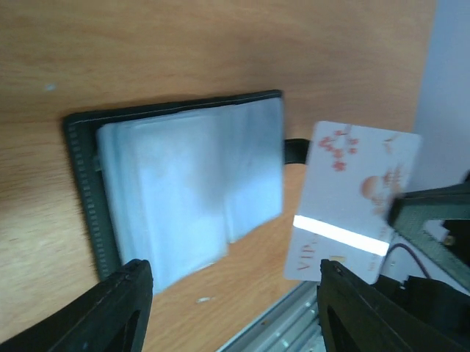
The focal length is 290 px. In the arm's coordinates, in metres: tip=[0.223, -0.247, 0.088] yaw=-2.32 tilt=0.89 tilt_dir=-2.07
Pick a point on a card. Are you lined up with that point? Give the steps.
Card: pixel (360, 165)
Spot straight below the gripper: (128, 220)
Gap right in the picture ≈ 0.077 m
Gap up in the picture ≈ 0.026 m
Picture right, in the arm's axes = (cos(yaw), sin(yaw)) = (cos(-2.32), sin(-2.32)) = (-0.681, -0.732)
Picture up, in the arm's axes = (-sin(yaw), cos(yaw)) = (0.732, -0.681)
Move = gap right × picture right + gap up × picture up = 0.077 × (-0.681, -0.732) + 0.026 × (0.732, -0.681) = (-0.033, -0.074) m
Target = tip + move = (0.223, -0.247) + (-0.033, -0.074) = (0.190, -0.321) m
Length of the move = √((-0.033)² + (-0.074)²) = 0.081 m
Lined up (within 0.02 m)? 0.081 ≥ 0.02, so no
